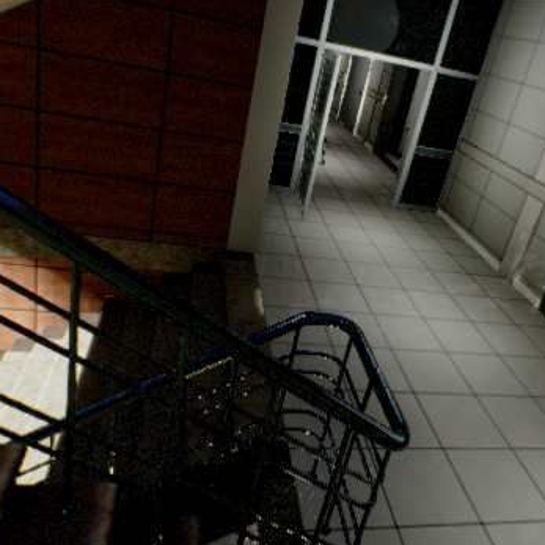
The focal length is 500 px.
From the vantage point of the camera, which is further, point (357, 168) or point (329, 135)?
point (329, 135)

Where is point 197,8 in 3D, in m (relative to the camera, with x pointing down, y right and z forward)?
(-2.19, -0.61, 4.01)

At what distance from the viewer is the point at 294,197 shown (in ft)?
22.6

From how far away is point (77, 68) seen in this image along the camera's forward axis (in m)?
4.16

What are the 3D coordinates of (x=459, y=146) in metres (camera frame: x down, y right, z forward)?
(-1.81, 2.69, 6.83)

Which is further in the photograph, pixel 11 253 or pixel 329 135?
pixel 329 135

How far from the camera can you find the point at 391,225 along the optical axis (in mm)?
6598

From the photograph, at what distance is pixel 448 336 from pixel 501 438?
1149mm

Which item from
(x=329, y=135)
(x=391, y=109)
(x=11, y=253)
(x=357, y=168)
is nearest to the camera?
(x=11, y=253)

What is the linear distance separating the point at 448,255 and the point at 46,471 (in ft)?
15.2

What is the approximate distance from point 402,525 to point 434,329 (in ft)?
6.81

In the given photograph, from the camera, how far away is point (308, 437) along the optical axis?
10.2 feet

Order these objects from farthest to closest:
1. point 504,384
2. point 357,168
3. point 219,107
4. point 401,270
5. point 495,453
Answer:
point 357,168 > point 401,270 > point 219,107 > point 504,384 > point 495,453

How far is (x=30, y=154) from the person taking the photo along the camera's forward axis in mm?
4468

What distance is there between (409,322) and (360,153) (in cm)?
631

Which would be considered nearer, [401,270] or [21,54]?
[21,54]

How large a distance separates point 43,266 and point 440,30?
17.9 feet

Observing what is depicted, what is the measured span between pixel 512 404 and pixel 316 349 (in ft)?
4.94

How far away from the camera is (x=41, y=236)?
1241mm

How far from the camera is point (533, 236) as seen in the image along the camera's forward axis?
5302mm

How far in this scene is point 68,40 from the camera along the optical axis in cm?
404

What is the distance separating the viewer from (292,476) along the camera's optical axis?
9.37 feet

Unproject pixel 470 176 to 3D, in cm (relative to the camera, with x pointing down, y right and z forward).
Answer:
(-133, 273, 658)
